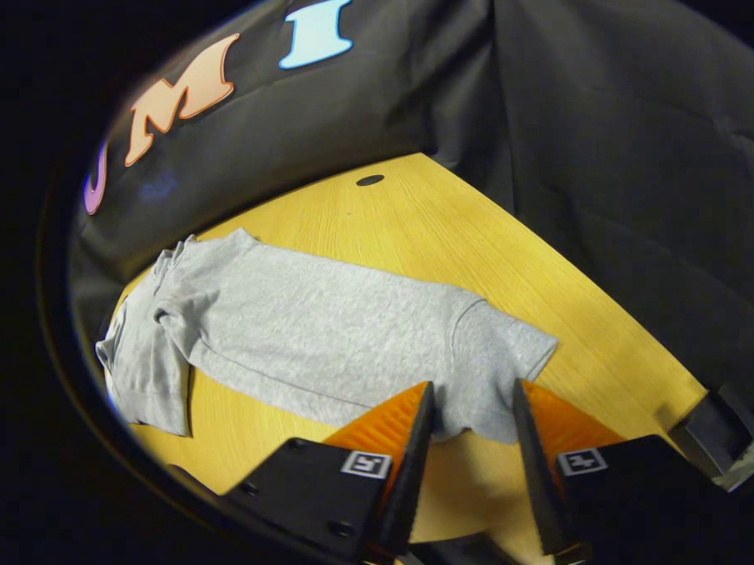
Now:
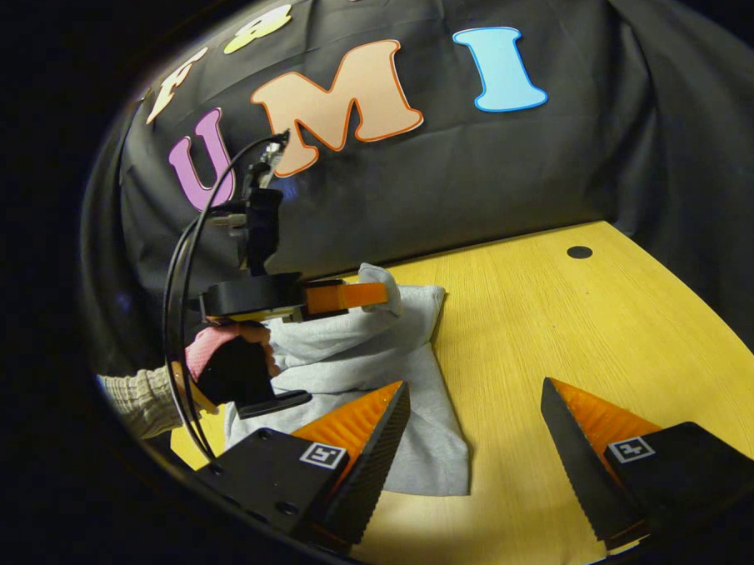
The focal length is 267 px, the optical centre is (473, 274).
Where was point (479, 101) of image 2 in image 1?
[283, 61]
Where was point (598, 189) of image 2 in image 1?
[405, 121]
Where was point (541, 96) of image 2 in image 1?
[345, 45]
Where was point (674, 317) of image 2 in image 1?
[420, 227]
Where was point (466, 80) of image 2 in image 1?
[280, 47]
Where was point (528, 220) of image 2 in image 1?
[320, 161]
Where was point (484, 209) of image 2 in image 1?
[277, 157]
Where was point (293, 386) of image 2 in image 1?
out of view
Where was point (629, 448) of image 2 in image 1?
on the gripper
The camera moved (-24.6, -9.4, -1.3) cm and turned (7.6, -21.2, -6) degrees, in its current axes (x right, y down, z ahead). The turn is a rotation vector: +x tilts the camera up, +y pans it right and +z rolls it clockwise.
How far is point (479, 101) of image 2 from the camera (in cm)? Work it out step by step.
Match in image 1: (283, 61)
Lens distortion: too large to triangulate
Depth ~ 47.7 cm
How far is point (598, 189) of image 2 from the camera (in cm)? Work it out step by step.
Match in image 1: (405, 121)
Lens distortion: too large to triangulate
Depth ~ 60.5 cm
